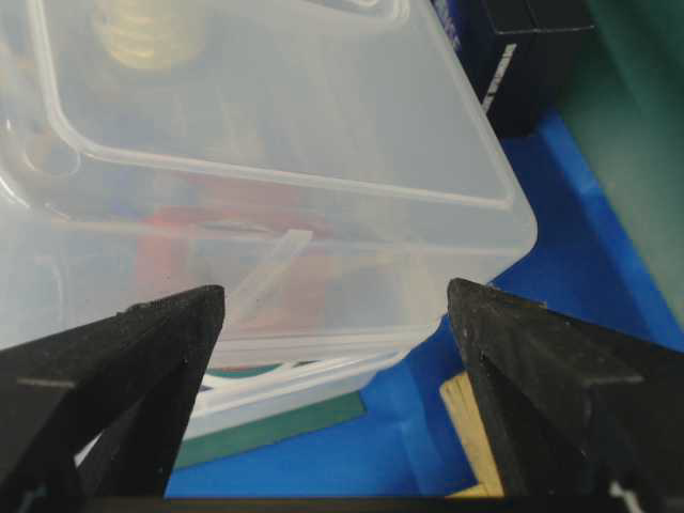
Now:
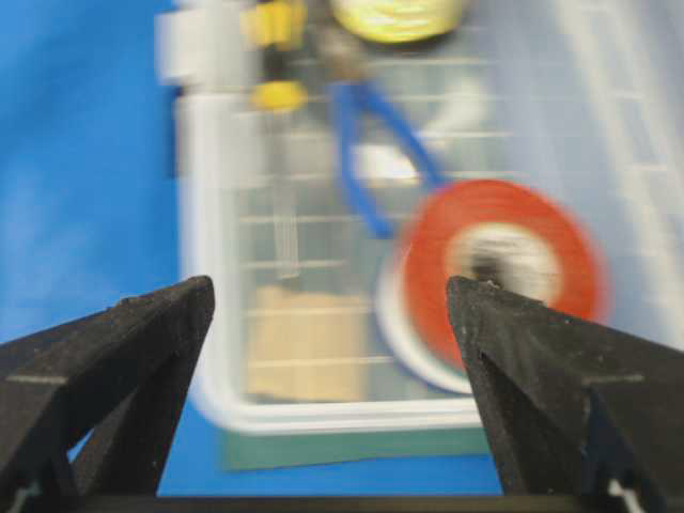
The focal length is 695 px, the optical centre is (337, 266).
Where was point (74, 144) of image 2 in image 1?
out of view
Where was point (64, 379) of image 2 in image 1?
on the gripper
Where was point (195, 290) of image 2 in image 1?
on the gripper
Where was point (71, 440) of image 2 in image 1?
on the gripper
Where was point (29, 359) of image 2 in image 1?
on the gripper
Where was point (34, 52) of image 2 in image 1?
out of view
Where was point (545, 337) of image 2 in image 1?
on the gripper
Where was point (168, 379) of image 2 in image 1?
on the gripper
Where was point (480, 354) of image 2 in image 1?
on the gripper
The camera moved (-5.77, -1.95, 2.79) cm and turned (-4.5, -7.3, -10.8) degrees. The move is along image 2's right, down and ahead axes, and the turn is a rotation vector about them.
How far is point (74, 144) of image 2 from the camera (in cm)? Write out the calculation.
Same point in image 1: out of view, so can't triangulate
Depth ≈ 36.2 cm
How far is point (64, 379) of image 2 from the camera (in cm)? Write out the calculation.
Same point in image 1: it moves with the camera, so can't triangulate
Depth ≈ 9.3 cm
